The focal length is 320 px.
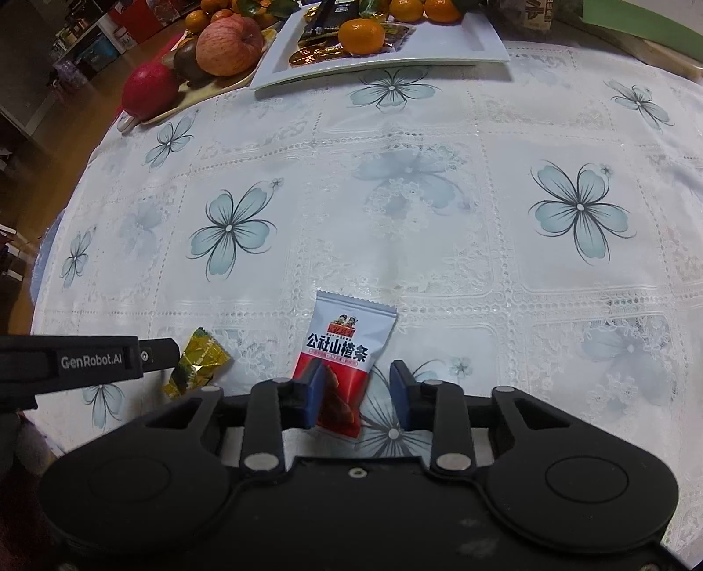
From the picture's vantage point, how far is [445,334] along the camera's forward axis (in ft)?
0.563

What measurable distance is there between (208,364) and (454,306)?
149 millimetres

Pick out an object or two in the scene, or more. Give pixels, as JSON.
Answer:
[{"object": "white rectangular tray", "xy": [440, 48]}]

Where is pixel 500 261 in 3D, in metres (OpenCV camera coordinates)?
(0.081, -0.015, 0.178)

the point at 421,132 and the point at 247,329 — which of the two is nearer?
the point at 247,329

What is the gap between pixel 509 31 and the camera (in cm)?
24.9

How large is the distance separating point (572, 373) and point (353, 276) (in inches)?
5.48

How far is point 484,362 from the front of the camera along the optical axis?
162 millimetres

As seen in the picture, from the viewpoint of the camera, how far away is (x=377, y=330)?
0.575ft

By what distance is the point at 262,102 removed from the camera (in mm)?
276

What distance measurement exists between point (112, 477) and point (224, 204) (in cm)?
23.3

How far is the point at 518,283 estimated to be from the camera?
17.1cm

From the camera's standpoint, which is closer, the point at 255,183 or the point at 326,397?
the point at 326,397

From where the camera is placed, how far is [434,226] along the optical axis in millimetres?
194

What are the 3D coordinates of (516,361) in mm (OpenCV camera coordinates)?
(83, 39, 158)

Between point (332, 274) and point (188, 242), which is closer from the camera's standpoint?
point (332, 274)

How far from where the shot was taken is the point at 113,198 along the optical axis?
0.295 m

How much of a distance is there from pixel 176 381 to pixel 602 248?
0.922 feet
